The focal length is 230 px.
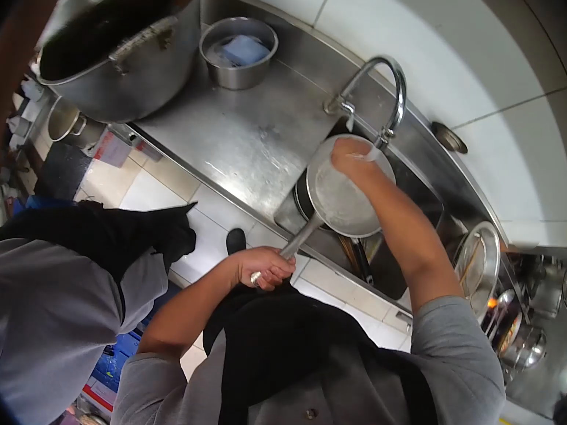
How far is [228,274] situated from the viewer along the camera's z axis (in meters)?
0.419

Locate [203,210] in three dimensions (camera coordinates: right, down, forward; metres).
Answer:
(-0.482, -0.012, 1.302)

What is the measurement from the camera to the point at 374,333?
1.322m

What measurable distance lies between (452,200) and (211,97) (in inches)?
30.91

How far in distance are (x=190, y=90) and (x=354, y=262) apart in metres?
0.753

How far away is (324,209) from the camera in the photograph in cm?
62.5

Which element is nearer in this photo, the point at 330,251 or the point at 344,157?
the point at 344,157

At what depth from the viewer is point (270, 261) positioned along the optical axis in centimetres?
43.6

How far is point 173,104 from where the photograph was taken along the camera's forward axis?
1.529ft

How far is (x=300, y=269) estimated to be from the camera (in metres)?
1.371

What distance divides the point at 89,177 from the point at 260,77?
1.509 metres

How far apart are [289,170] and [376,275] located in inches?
29.75

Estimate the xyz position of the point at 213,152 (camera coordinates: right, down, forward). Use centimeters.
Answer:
(-16.3, -13.9, 49.5)

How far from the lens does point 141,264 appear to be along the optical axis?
402 mm

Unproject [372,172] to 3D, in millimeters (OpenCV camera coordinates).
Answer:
(163, -72, 385)

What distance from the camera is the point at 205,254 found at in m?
1.257

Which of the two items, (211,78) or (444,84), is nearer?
(444,84)

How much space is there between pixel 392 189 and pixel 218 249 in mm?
1115

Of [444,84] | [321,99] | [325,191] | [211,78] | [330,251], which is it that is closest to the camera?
[444,84]

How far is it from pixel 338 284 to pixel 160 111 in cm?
140.5

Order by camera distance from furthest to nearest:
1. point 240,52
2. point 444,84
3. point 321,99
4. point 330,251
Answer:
point 330,251 > point 321,99 > point 240,52 > point 444,84

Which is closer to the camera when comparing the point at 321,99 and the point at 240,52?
the point at 240,52

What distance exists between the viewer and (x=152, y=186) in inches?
46.15
